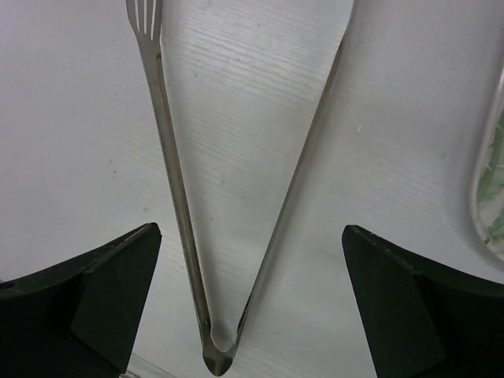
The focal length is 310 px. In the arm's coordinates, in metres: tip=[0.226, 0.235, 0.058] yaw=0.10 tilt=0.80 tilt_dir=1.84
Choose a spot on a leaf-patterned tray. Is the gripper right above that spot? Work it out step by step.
Leaf-patterned tray: pixel (487, 190)
Going straight down, the gripper lands at: (265, 213)
Offset right in the image ≈ 0.132 m
Offset up in the image ≈ 0.016 m
Image right, in the arm's axes = (cos(yaw), sin(yaw)) = (cos(0.10), sin(0.10)) = (0.995, 0.100)
Image up, in the arm's axes = (-sin(yaw), cos(yaw)) = (-0.100, 0.995)
Move = offset right × image right + offset up × image up = 0.132 × (0.995, 0.100) + 0.016 × (-0.100, 0.995) = (0.130, 0.029) m
Target = tip + move = (0.226, 0.235) + (0.130, 0.029) = (0.356, 0.264) m
Distance to move = √(0.130² + 0.029²) = 0.133 m
Lined up (within 0.02 m)? 0.133 ≥ 0.02, so no
